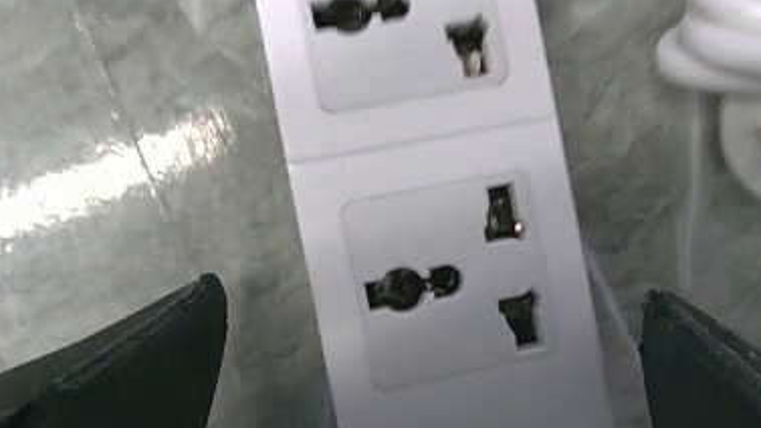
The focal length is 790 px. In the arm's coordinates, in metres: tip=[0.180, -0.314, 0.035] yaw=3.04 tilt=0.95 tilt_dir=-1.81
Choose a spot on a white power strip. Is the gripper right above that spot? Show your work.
White power strip: pixel (437, 247)
Where the gripper would land: (432, 304)
Error right in the image ≈ -0.001 m
Error up in the image ≈ 0.011 m
Image right, in the arm's axes = (cos(yaw), sin(yaw)) = (cos(3.04), sin(3.04)) = (-0.995, 0.101)
Image up, in the arm's axes = (-sin(yaw), cos(yaw)) = (-0.101, -0.995)
Move = error right · image right + error up · image up = -0.001 · (-0.995, 0.101) + 0.011 · (-0.101, -0.995) = (0.000, -0.011) m
Goal = tip + move = (0.180, -0.314) + (0.000, -0.011) = (0.180, -0.325) m
Distance to move = √(0.000² + (-0.011)²) = 0.011 m
Lined up (within 0.02 m)? 0.011 < 0.02, so yes
